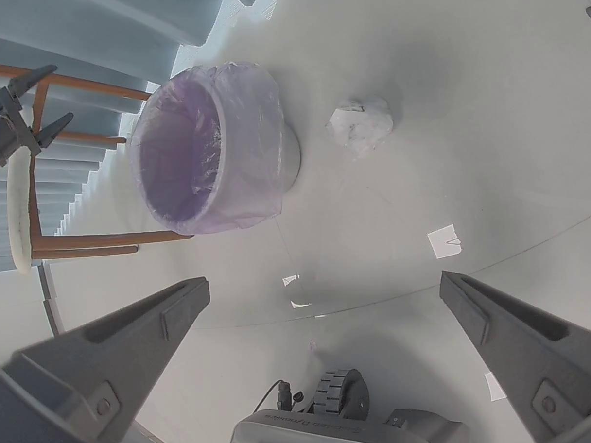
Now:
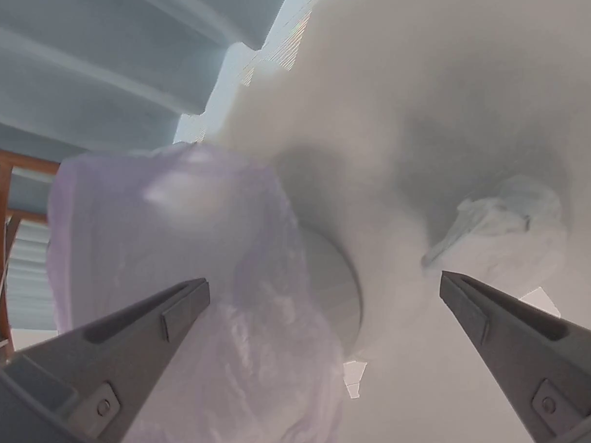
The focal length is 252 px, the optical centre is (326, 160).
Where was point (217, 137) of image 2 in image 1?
[211, 62]
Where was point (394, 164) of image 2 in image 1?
[324, 84]
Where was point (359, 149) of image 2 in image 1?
[307, 75]
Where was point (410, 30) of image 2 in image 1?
[345, 10]
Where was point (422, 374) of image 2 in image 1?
[331, 187]
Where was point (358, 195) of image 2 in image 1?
[305, 99]
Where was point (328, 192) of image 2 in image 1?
[289, 96]
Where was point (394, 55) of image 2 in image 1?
[333, 24]
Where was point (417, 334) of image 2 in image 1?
[329, 166]
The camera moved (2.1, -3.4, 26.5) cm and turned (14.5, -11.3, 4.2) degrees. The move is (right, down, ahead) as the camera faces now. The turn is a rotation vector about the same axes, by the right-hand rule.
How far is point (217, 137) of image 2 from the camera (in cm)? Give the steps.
Match in image 1: (211, 62)
Lens distortion: too large to triangulate
Depth ≈ 48.0 cm
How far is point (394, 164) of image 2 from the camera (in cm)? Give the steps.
Match in image 1: (324, 84)
Lens distortion: small
With the camera's turn undone = (324, 84) rotated by (-14.5, 11.3, -4.2) degrees = (370, 148)
Shift in x = 370 - 394 = -24 px
Pixels from centre = 370 - 326 = 44 px
Depth = (focal length * move right - pixels from centre * move ahead) / shift = (252 * 2.1 - 44 * 26.5) / (-24) = (529.2 - 1166) / (-24) = -636.8 / (-24) = 26.5 cm
